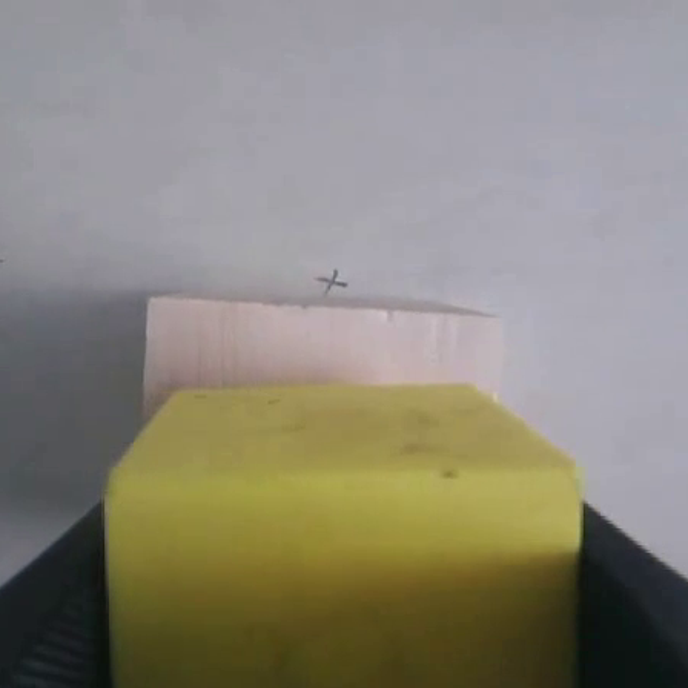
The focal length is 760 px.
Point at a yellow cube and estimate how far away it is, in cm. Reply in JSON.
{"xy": [341, 559], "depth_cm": 9.0}
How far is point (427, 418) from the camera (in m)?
0.120
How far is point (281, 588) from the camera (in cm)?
8.9
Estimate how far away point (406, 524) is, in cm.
9.0
